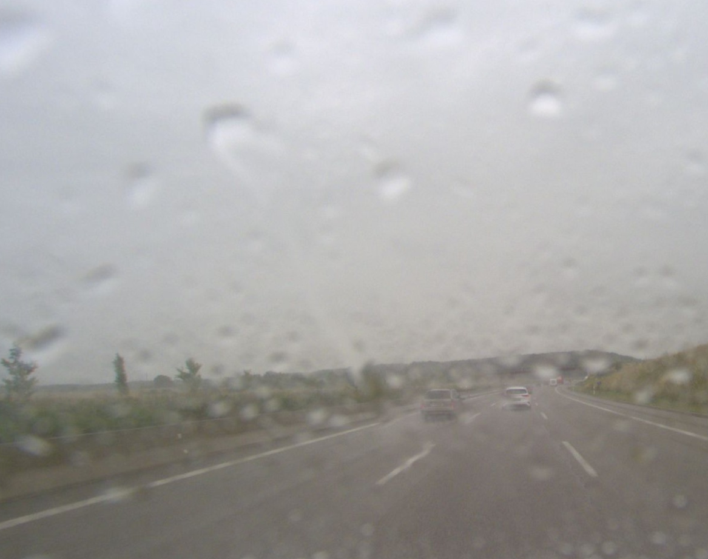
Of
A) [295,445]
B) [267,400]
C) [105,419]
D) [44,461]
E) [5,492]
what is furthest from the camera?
[267,400]

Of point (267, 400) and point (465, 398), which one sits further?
point (465, 398)

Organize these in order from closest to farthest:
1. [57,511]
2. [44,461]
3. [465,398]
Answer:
1. [57,511]
2. [44,461]
3. [465,398]

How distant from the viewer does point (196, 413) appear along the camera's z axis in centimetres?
1572

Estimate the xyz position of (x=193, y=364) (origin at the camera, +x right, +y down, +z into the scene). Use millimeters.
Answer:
(-15070, 8642, 63807)

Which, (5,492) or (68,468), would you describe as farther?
(68,468)

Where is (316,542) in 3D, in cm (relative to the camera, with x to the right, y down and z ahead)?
(-36, 251, 566)

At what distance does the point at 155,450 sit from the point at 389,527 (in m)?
7.74

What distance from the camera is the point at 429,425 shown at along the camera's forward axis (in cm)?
2348

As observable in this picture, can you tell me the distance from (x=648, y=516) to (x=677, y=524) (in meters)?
0.49

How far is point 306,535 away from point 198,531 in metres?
1.24

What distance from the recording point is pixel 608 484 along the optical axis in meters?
7.87

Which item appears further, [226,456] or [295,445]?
[295,445]

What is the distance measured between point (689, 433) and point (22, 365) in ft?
141

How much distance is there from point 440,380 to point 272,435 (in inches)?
328

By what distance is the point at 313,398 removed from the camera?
2417 centimetres

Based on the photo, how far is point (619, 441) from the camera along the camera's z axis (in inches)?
548

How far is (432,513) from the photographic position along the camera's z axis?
6.68 m

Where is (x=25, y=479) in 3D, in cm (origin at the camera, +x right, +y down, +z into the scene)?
(-458, 293, 961)

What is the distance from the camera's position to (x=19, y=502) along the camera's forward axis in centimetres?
917

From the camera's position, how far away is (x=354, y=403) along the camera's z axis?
26.7m

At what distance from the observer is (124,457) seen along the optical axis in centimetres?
1169

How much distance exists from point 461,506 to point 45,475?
6.66 metres
